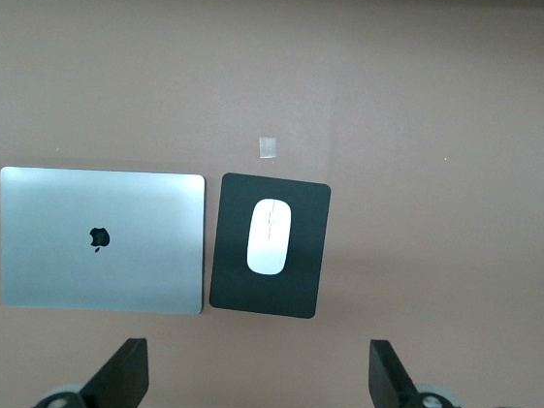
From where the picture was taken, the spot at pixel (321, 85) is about 551 millimetres away.
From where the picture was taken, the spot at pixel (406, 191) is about 558 millimetres away.
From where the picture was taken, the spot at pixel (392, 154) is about 555 millimetres away.
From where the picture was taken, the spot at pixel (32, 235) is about 568 millimetres away.
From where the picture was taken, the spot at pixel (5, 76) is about 565 millimetres away.
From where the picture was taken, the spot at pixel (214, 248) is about 571 millimetres away.
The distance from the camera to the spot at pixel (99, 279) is 571 millimetres.
